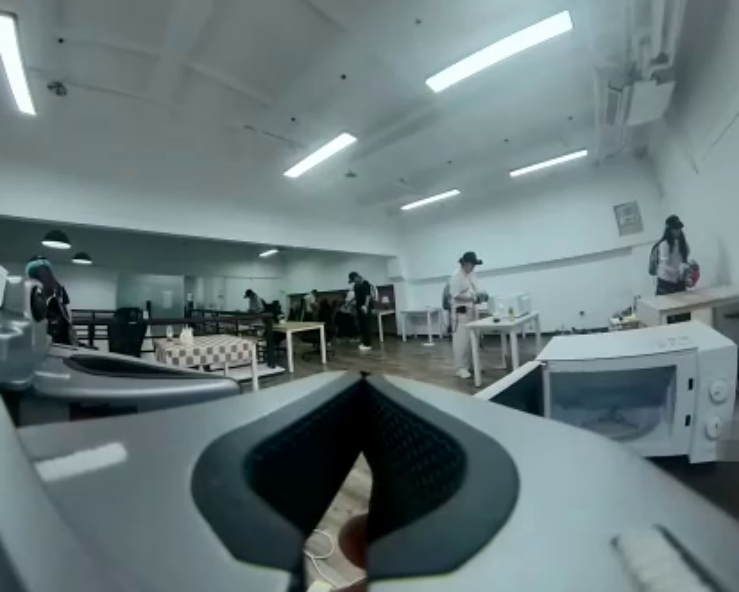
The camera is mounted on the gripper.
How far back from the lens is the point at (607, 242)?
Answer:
3818 millimeters
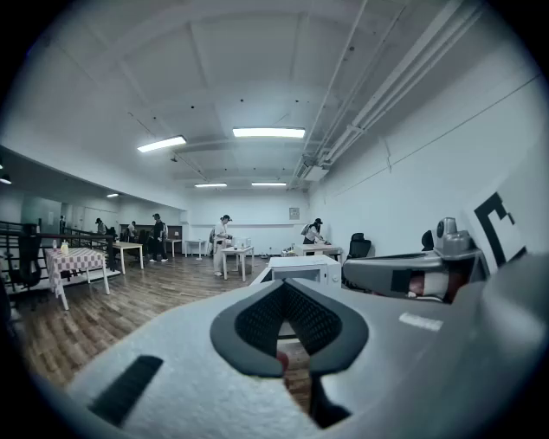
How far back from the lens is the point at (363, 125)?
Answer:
1537 millimeters
